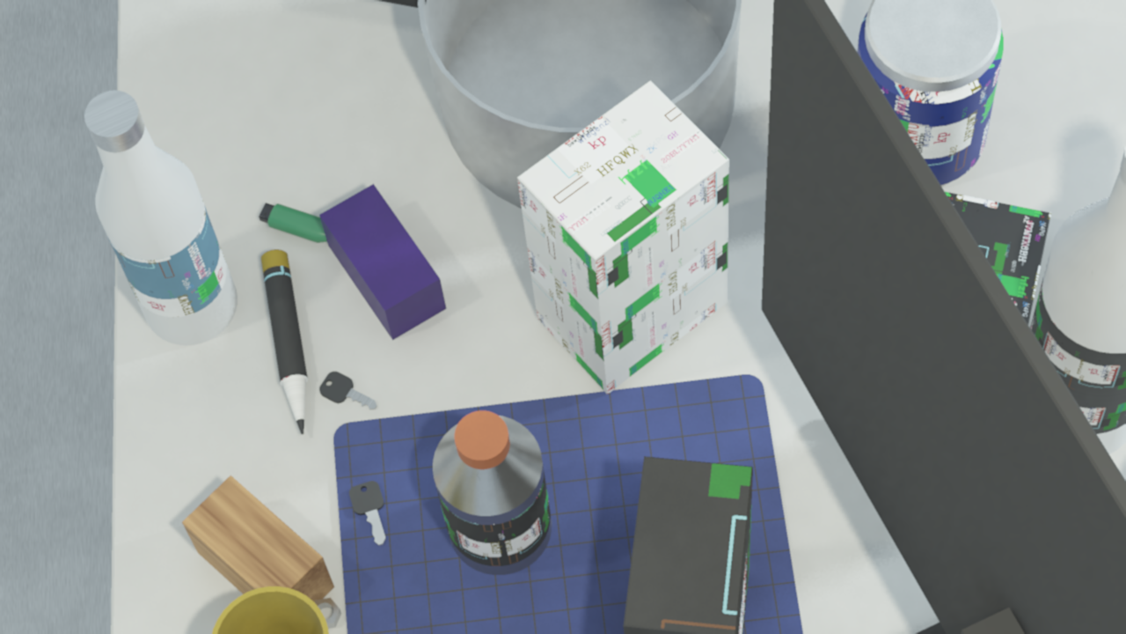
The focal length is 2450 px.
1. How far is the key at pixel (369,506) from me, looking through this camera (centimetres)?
About 148 centimeters
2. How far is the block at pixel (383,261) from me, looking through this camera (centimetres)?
About 152 centimeters
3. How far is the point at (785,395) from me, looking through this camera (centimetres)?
About 151 centimeters
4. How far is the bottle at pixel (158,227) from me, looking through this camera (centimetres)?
About 142 centimeters
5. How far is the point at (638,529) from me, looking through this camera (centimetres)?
About 130 centimeters
